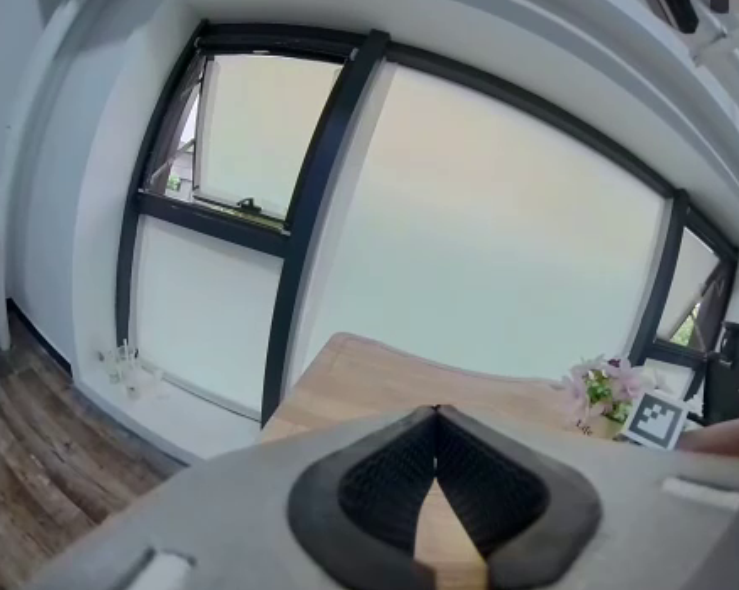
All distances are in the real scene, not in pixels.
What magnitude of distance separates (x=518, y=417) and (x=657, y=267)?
1.25 m

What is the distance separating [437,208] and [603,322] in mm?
977

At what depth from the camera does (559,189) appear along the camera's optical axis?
32.41 inches

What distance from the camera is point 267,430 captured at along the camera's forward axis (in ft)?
1.00

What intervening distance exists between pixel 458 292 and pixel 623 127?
1.01 m

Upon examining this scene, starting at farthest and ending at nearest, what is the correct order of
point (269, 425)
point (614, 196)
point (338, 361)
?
1. point (614, 196)
2. point (338, 361)
3. point (269, 425)

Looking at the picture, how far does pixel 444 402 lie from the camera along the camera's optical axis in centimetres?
45.5

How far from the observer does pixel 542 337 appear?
3.106 ft

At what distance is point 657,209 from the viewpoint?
73.8cm

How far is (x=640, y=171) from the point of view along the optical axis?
26.93 inches

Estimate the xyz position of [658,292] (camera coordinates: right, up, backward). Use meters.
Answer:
(1.407, 0.001, -0.753)

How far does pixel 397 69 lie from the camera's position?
0.83m

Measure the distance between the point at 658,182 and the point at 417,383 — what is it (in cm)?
149.2

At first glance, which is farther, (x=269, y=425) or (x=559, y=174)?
(x=559, y=174)

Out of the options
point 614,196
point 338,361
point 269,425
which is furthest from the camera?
point 614,196

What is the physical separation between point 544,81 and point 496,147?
1.063 feet

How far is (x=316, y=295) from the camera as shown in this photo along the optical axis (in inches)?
40.95

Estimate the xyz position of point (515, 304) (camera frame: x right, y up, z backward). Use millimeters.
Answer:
(597, -42, -937)

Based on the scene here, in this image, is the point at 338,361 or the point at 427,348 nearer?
the point at 338,361

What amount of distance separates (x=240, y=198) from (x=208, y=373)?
81.1 cm

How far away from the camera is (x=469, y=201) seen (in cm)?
89.1

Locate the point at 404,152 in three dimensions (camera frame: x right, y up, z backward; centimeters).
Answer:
(11.1, 54.6, -89.5)

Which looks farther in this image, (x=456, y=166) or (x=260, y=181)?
(x=260, y=181)
